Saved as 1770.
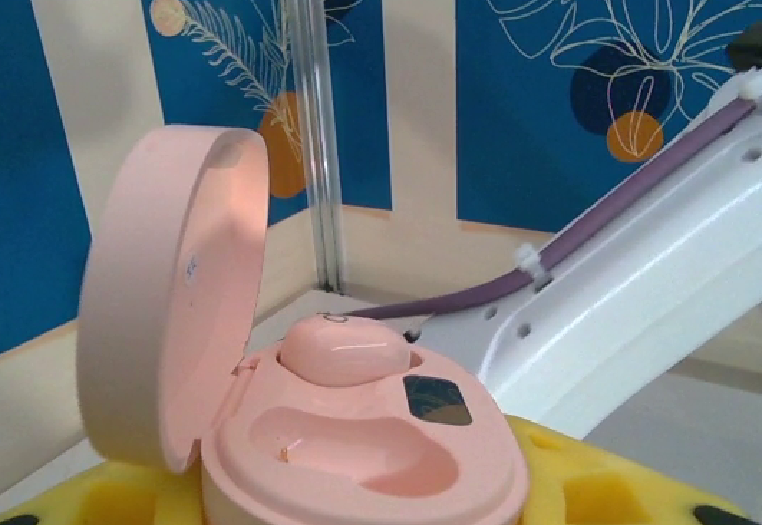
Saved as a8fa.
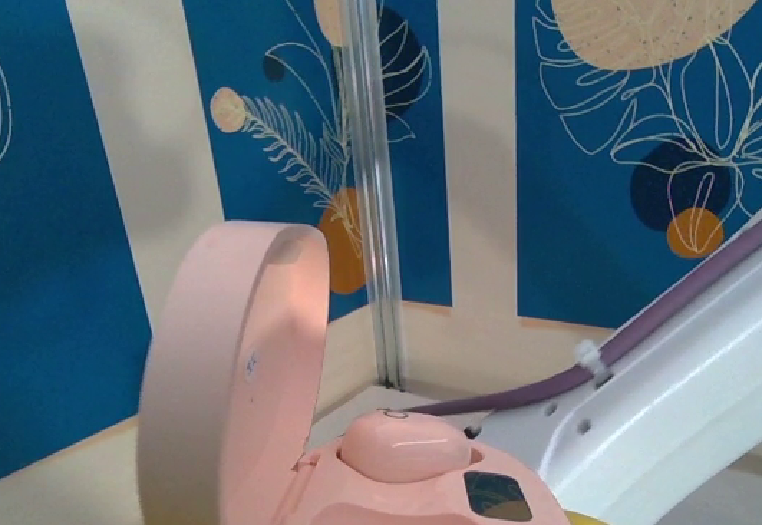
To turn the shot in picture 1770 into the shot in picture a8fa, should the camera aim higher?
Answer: yes
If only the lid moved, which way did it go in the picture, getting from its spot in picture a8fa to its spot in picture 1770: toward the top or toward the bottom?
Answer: toward the top
